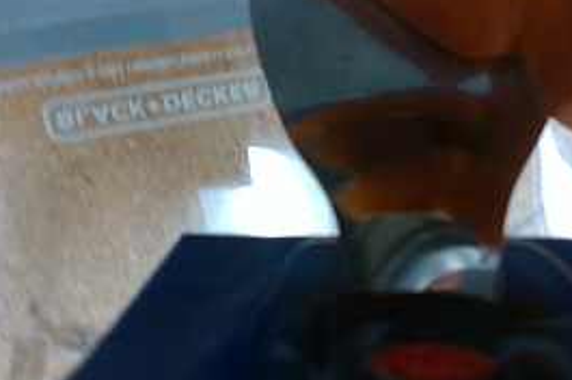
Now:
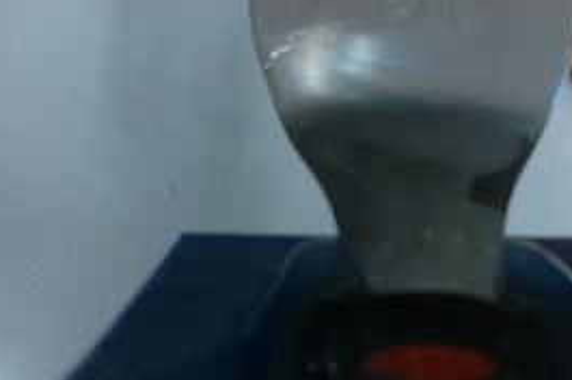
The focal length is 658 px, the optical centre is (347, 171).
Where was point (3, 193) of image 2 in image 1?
out of view
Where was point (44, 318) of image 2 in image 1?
out of view
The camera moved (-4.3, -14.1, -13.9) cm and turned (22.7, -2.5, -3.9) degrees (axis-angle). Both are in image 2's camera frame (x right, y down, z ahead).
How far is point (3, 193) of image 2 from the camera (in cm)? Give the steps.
Match in image 1: out of view, so can't triangulate
Estimated depth ≈ 15.8 cm
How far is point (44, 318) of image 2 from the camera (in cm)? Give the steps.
Match in image 1: out of view, so can't triangulate
Estimated depth ≈ 15.2 cm
